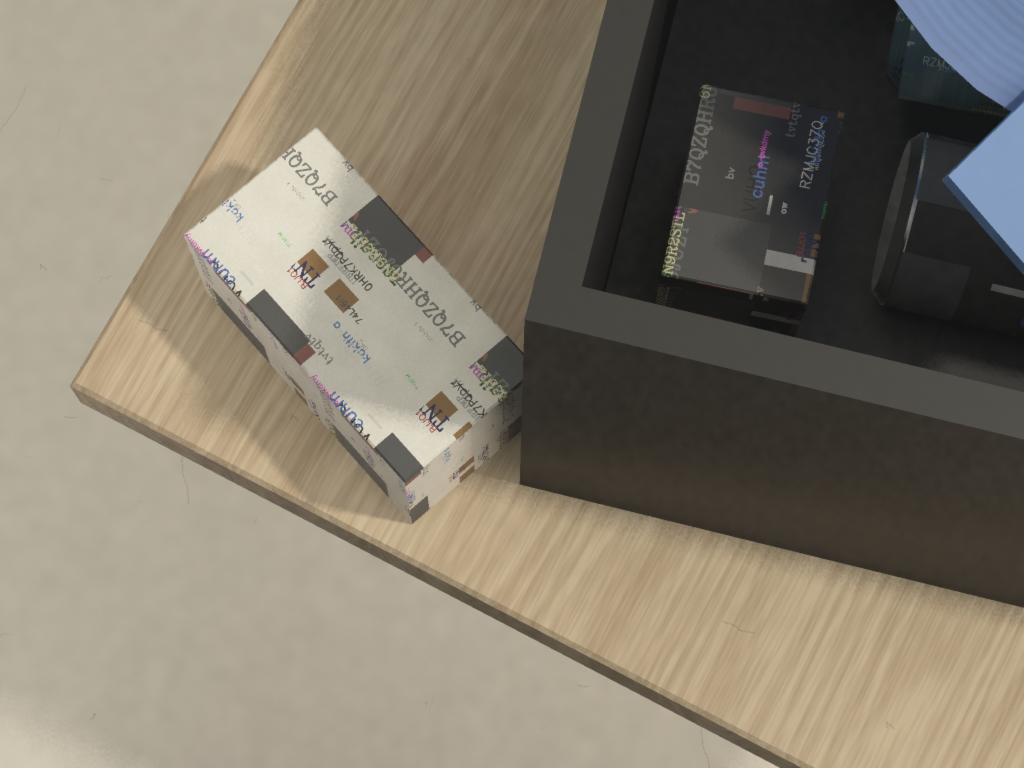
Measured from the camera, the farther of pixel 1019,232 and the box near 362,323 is the box near 362,323.
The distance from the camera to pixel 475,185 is 945 mm.
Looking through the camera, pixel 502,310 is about 932 mm away.
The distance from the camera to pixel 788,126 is 873 mm.
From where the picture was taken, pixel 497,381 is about 850 mm away.
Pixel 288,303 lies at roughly 857 mm from the camera.
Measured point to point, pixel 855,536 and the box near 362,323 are 190 mm apart.
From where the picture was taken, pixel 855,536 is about 860 mm away.
